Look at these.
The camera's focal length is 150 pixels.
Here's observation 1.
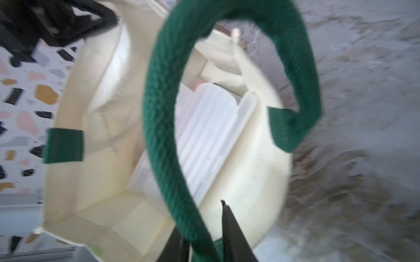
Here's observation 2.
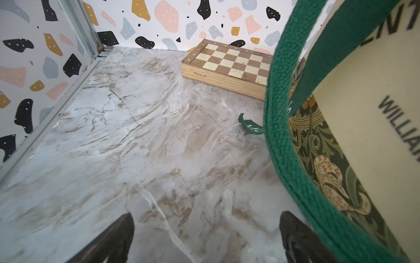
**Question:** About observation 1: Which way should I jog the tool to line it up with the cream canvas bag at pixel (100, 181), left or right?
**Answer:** Left

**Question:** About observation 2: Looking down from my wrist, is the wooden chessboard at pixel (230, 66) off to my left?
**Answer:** No

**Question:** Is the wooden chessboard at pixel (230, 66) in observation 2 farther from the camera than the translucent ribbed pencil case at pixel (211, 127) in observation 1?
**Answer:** Yes

